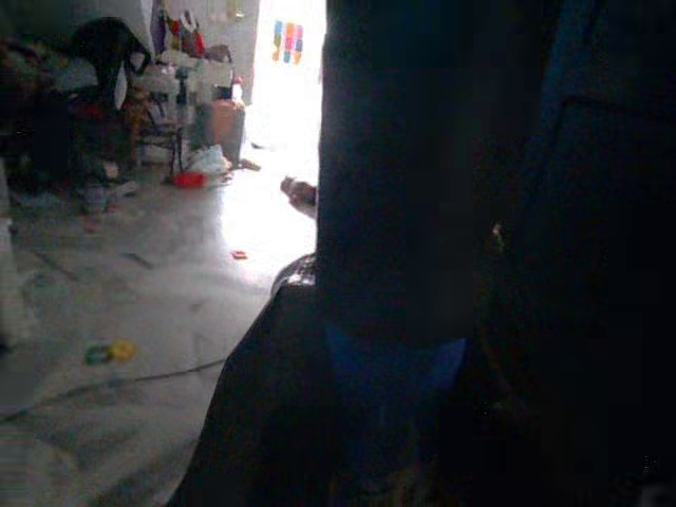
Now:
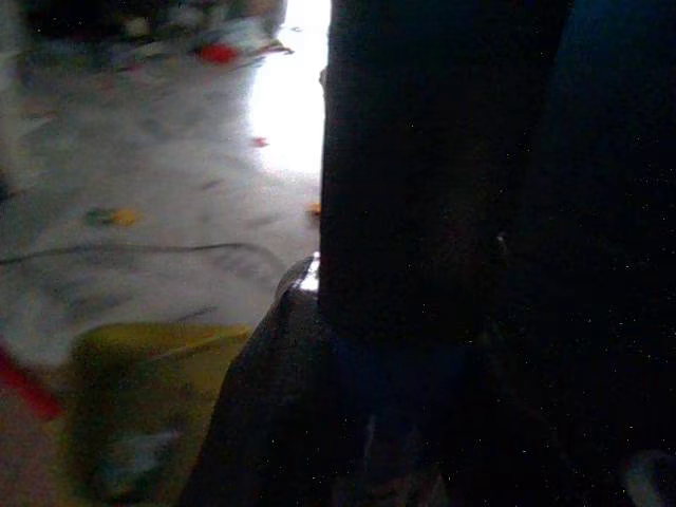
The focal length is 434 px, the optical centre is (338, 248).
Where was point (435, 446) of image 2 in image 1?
on the gripper
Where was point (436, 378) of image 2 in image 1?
on the gripper
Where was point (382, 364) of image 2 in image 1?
on the gripper
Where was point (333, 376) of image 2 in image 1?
on the gripper
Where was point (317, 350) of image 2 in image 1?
on the gripper
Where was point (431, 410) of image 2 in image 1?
on the gripper
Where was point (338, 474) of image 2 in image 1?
on the gripper
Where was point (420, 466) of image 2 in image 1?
on the gripper
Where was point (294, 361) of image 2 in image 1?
on the gripper
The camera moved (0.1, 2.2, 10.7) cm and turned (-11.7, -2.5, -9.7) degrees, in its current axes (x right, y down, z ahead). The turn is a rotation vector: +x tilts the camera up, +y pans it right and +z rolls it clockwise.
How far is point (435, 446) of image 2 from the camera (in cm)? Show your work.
Same point in image 1: it moves with the camera, so can't triangulate
Depth by eye ≈ 6.9 cm
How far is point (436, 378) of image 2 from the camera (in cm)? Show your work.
Same point in image 1: it moves with the camera, so can't triangulate
Depth by eye ≈ 6.3 cm
